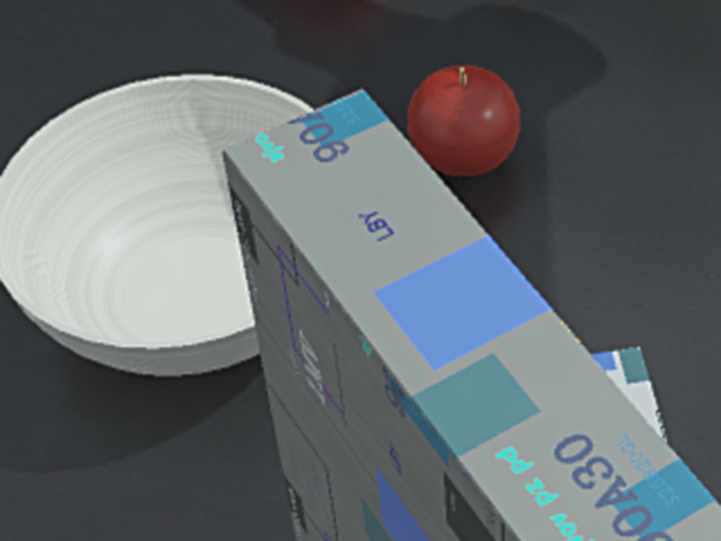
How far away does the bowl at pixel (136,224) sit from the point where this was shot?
89.1 centimeters
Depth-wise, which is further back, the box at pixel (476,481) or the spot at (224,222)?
the spot at (224,222)
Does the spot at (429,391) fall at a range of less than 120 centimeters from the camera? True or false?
true
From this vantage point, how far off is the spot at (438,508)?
50.9 centimeters
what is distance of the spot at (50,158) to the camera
86.2 centimeters
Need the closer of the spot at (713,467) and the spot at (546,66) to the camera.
the spot at (713,467)
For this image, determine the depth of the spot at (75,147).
87.1 centimeters
